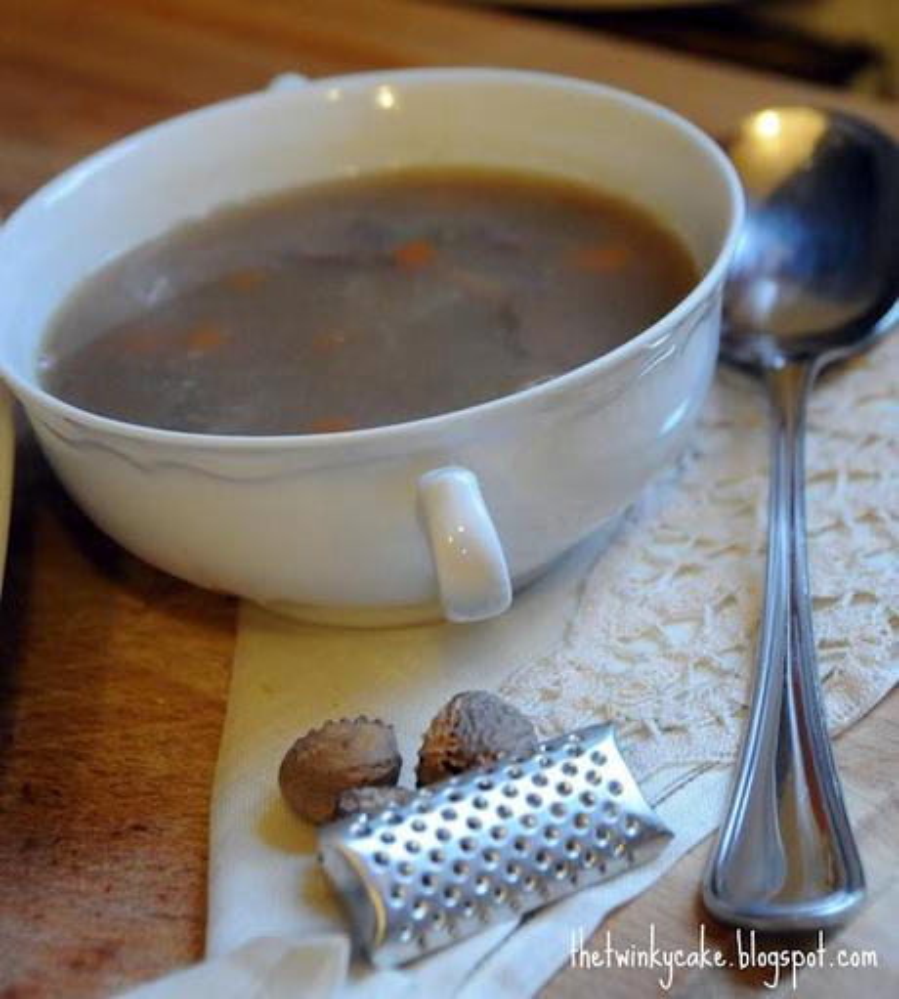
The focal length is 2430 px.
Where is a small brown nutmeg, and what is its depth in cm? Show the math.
Location: (337, 765)
Edge pixels: (282, 792), (395, 736)
Apparent size = √((395 - 282)² + (792 - 736)²) = 126 px
Actual size ≈ 2.2 cm
Depth = focal length × actual size / apparent size = 2430 × 2.2 / 126 = 42.4 cm
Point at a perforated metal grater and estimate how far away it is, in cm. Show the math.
Location: (491, 847)
Edge pixels: (342, 902), (640, 792)
Apparent size = √((640 - 342)² + (902 - 792)²) = 318 px
Actual size ≈ 5.1 cm
Depth = focal length × actual size / apparent size = 2430 × 5.1 / 318 = 39.0 cm
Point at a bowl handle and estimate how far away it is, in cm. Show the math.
Location: (464, 546)
Edge pixels: (442, 468), (483, 618)
Apparent size = √((483 - 442)² + (618 - 468)²) = 156 px
Actual size ≈ 2.6 cm
Depth = focal length × actual size / apparent size = 2430 × 2.6 / 156 = 40.5 cm
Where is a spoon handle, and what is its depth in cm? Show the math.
Location: (786, 730)
Edge pixels: (782, 929), (790, 362)
Apparent size = √((790 - 782)² + (929 - 362)²) = 567 px
Actual size ≈ 9.5 cm
Depth = focal length × actual size / apparent size = 2430 × 9.5 / 567 = 40.7 cm
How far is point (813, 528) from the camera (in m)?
0.474
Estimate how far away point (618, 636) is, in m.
0.452
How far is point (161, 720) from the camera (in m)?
0.451
